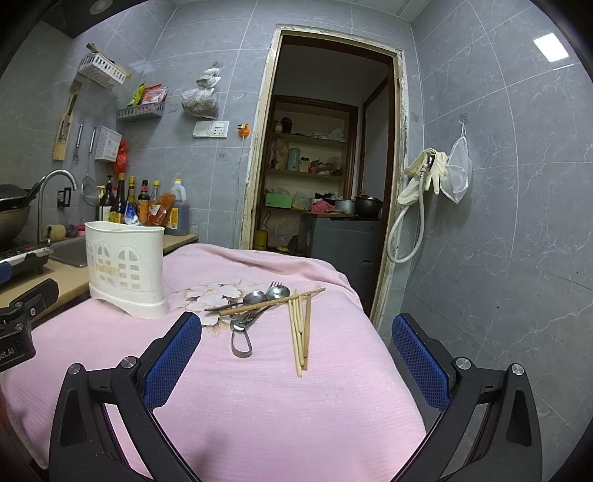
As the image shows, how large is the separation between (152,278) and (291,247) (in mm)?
1817

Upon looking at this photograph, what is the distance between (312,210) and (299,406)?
6.512ft

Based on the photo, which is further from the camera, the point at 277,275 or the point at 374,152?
the point at 374,152

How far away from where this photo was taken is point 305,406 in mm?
169

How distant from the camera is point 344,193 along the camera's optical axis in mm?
2233

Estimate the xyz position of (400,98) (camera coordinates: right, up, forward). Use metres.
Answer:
(0.582, 0.817, 0.951)

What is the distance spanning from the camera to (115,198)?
2.595 feet

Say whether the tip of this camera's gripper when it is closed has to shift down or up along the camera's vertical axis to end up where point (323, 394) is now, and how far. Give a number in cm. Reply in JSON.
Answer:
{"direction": "down", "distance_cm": 10.5}

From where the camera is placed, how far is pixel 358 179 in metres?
2.101

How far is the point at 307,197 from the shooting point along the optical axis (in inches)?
91.11

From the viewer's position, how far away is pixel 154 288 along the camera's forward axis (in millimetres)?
279

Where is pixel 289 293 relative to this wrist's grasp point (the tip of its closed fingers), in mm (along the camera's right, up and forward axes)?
(-10, -49, 286)

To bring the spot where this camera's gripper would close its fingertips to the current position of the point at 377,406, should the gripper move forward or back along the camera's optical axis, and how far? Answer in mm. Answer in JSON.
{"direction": "forward", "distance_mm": 36}

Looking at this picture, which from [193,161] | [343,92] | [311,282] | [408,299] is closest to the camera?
[311,282]

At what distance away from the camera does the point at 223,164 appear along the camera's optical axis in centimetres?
96.2

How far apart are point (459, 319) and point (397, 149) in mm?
863

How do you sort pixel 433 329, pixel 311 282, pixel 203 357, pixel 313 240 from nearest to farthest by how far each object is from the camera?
pixel 203 357 → pixel 311 282 → pixel 433 329 → pixel 313 240

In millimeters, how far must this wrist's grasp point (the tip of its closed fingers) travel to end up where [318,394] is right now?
121

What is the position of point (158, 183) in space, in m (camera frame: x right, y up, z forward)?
(-0.650, 0.305, 0.925)

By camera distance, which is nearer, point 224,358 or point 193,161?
point 224,358

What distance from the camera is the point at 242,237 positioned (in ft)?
3.388

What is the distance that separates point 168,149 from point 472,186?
1340mm

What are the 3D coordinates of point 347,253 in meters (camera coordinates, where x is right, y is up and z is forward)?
(0.343, -0.042, 1.458)

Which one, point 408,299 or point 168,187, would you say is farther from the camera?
point 408,299

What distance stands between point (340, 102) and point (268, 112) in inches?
60.21

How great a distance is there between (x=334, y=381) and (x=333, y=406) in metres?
0.038

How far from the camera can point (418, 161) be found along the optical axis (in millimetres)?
879
